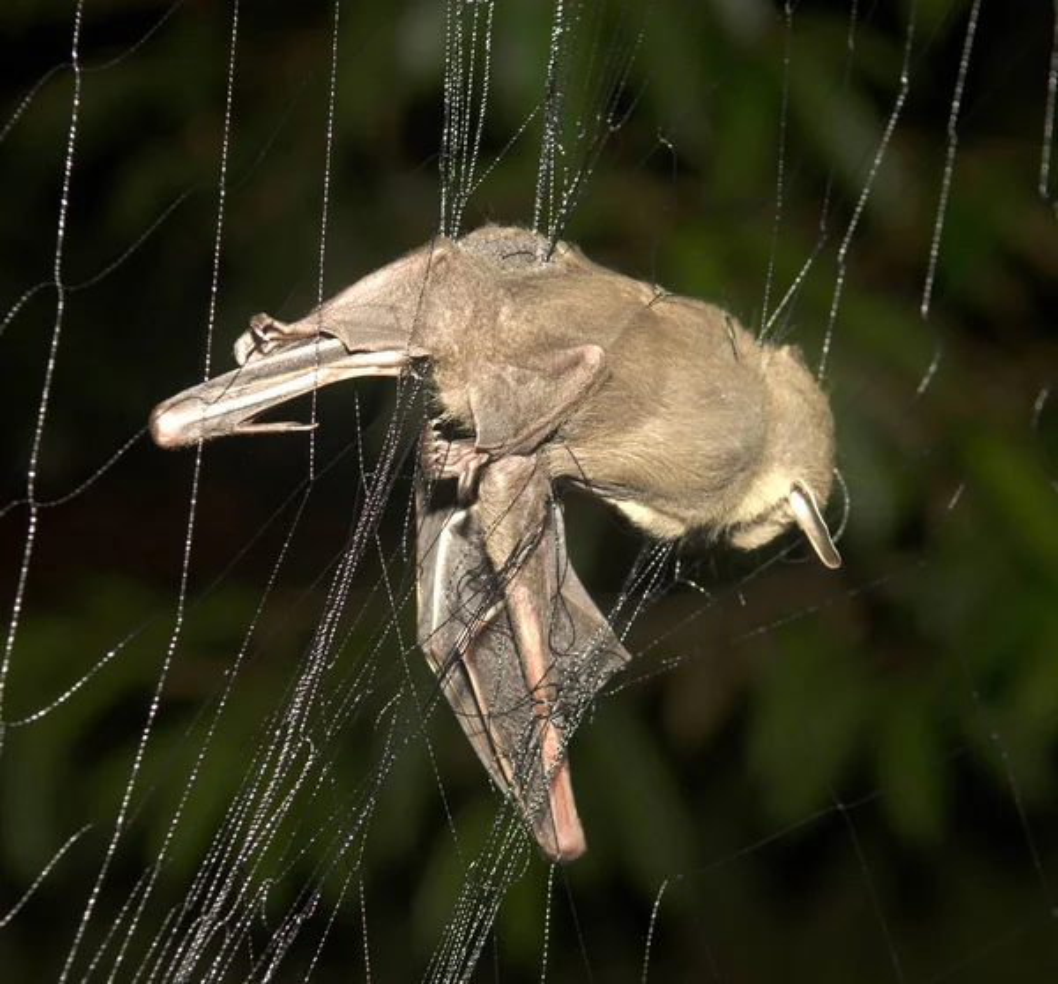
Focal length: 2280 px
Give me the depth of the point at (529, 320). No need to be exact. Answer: 32 centimetres
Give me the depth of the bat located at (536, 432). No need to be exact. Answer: 32 centimetres
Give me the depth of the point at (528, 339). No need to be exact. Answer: 32 centimetres
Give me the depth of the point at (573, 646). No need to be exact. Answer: 37 centimetres
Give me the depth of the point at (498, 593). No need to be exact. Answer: 35 centimetres
